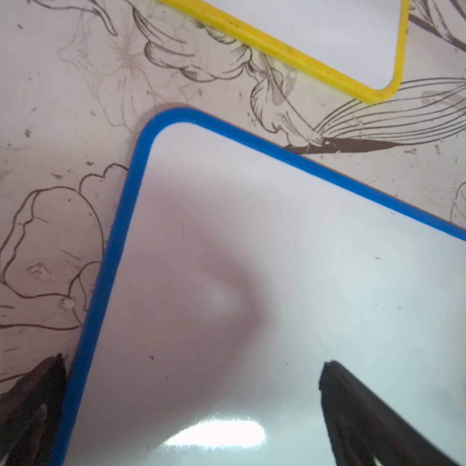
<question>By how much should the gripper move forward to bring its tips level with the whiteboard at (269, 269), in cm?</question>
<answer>About 3.6cm, forward only.</answer>
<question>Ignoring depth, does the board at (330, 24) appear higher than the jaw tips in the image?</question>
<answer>Yes.</answer>
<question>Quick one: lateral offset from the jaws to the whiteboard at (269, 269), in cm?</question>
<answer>3.3cm right.</answer>
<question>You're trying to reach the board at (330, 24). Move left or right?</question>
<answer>That's right.</answer>
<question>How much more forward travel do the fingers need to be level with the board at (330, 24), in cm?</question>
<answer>The board at (330, 24): 10.2cm.</answer>
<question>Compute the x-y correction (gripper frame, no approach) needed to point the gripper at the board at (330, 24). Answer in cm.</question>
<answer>Move 6.8cm right and 10.6cm up.</answer>
